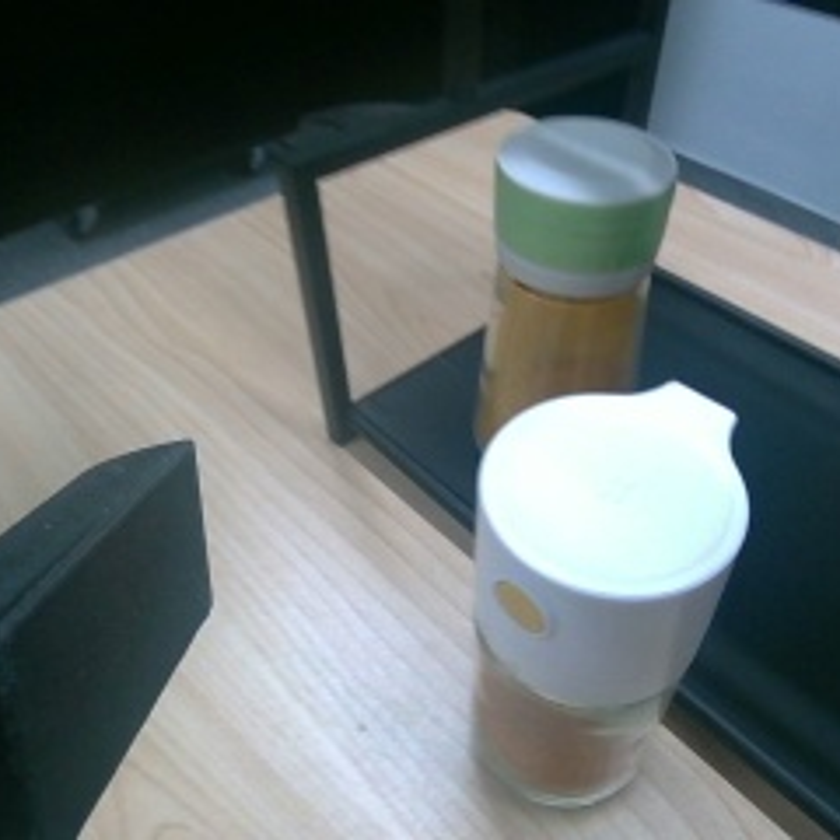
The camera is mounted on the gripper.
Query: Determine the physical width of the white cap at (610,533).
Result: about 6.1 centimeters
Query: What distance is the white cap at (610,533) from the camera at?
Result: about 17.5 centimeters
